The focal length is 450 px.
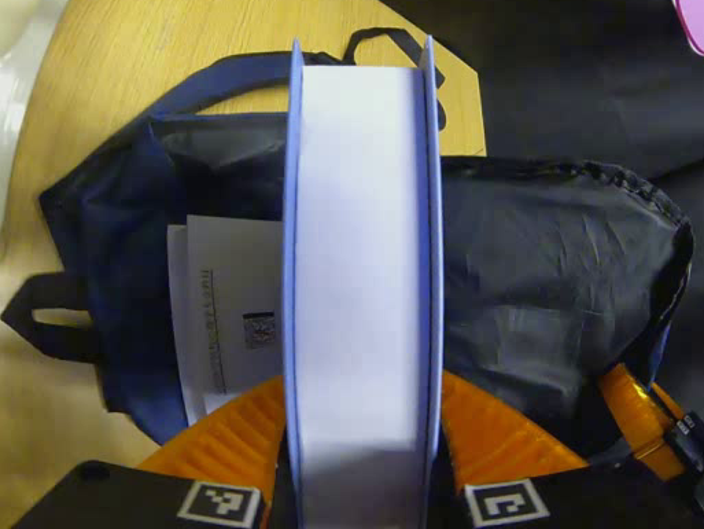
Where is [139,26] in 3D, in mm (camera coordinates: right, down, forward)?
(-175, -207, 269)

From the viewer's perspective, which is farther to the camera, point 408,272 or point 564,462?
point 408,272

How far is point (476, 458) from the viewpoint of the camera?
3.77 inches

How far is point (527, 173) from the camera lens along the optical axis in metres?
0.26

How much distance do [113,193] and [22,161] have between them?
74 millimetres

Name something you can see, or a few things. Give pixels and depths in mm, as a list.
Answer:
- dark navy schoolbag (568, 271): 262 mm
- pale blue book (362, 285): 115 mm
- white book (218, 312): 266 mm

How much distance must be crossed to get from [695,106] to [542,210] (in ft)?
1.82

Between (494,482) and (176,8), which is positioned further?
(176,8)

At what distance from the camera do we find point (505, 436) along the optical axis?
4.12 inches

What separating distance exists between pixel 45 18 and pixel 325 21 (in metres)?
0.38

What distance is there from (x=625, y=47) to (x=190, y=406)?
684mm

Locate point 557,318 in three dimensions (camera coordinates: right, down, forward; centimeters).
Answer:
(13.7, 4.5, 26.9)

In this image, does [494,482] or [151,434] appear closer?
[494,482]

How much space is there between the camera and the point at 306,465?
112 millimetres

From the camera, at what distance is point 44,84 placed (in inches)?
8.72

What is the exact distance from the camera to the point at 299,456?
11.2 cm

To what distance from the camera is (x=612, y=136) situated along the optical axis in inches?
25.24

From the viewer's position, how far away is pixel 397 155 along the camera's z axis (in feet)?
0.38
